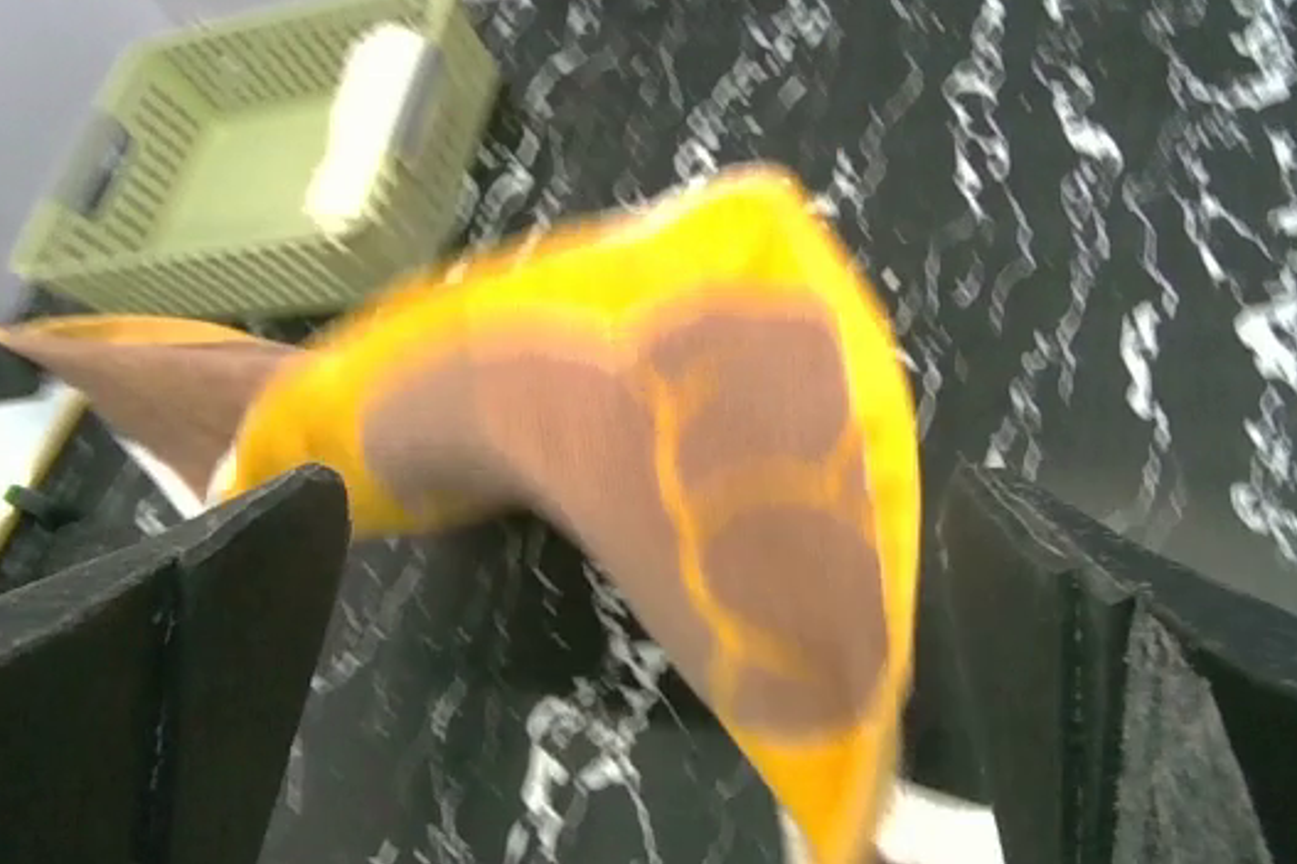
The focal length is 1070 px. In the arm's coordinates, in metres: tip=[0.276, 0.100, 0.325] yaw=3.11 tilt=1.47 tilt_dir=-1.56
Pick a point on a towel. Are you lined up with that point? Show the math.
Towel: pixel (742, 429)
Where the gripper would land if lowered straight down: (888, 730)
Offset right in the picture ≈ -0.019 m
Offset up in the picture ≈ 0.065 m
Picture right, in the arm's axes = (cos(yaw), sin(yaw)) = (cos(3.11), sin(3.11)) = (-1.000, 0.032)
Picture up, in the arm's axes = (-sin(yaw), cos(yaw)) = (-0.032, -1.000)
Move = offset right × picture right + offset up × picture up = -0.019 × (-1.000, 0.032) + 0.065 × (-0.032, -1.000) = (0.017, -0.066) m
Goal = tip + move = (0.276, 0.100) + (0.017, -0.066) = (0.293, 0.034) m
Length of the move = √(0.017² + (-0.066)²) = 0.068 m
Lined up (within 0.02 m)? 0.068 ≥ 0.02, so no
